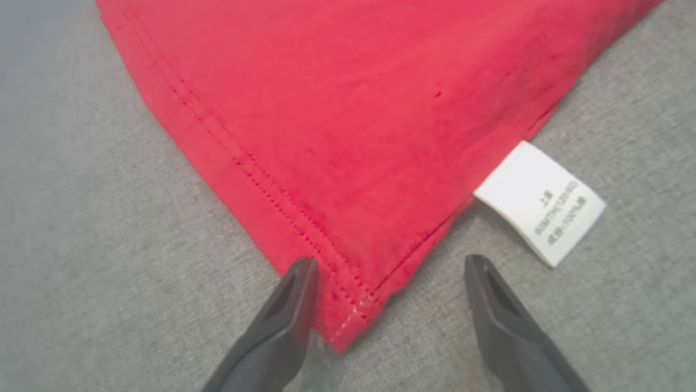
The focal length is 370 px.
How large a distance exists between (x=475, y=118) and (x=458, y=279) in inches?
1.96

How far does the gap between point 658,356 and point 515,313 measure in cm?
4.5

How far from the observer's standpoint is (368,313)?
0.323 ft

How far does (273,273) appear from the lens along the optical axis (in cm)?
11.7

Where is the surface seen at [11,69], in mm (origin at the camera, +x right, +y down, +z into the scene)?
(-222, -84, 266)

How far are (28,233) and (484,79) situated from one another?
18.7 cm

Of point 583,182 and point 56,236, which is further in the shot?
point 56,236

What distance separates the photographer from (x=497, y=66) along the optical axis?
11.3 cm

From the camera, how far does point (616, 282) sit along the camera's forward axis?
0.090 m

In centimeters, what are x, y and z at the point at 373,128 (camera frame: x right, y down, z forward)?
(0.8, -2.2, 12.3)

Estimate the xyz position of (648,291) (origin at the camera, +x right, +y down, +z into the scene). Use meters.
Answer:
(0.080, 0.026, 0.088)

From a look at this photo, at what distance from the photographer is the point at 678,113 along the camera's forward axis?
4.04 inches

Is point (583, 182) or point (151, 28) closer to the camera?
point (583, 182)

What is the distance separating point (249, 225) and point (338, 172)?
0.110 ft

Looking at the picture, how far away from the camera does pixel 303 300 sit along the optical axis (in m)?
0.086

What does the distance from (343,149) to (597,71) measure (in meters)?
0.089

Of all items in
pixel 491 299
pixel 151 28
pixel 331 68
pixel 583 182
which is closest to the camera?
pixel 491 299

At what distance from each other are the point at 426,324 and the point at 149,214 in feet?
0.351

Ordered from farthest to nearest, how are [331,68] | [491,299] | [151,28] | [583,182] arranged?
[151,28] > [331,68] > [583,182] > [491,299]

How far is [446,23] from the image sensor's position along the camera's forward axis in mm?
135

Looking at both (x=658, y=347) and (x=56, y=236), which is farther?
(x=56, y=236)

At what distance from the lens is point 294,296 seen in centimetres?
8.6

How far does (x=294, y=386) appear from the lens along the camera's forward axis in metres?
0.101
